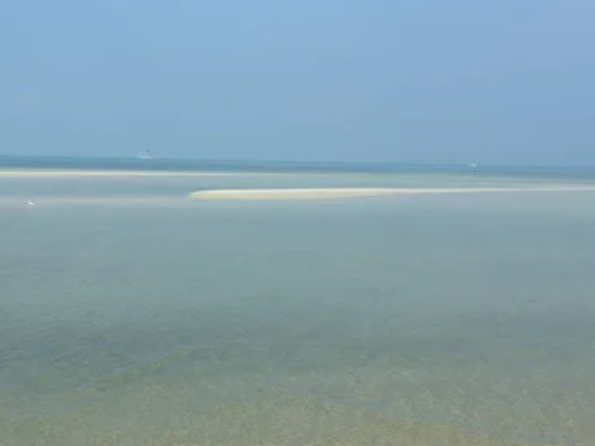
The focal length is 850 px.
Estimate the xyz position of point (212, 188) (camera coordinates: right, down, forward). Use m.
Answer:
(-7.31, -2.99, 71.90)

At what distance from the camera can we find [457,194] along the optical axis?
217ft

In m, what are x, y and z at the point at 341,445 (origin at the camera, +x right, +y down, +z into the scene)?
(0.45, 2.33, 9.08)

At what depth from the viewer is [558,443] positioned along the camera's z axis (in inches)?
373

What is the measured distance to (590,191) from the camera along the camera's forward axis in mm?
78495

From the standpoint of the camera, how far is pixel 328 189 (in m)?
68.6

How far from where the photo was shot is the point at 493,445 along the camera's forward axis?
9.30 m

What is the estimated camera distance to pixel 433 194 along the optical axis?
64906 mm

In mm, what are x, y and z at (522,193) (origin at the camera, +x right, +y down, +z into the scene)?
(18937, -2582, 73325)

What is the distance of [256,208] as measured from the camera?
46084 millimetres

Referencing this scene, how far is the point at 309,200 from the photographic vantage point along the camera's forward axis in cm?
5509

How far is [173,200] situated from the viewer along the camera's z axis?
53.0 m
